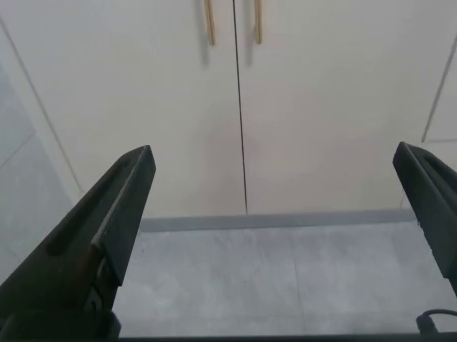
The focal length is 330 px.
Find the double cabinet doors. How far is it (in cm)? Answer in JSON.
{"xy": [334, 95], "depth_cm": 66.7}
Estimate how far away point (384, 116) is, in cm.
70.2
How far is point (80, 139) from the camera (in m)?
0.70
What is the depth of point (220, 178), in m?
0.81
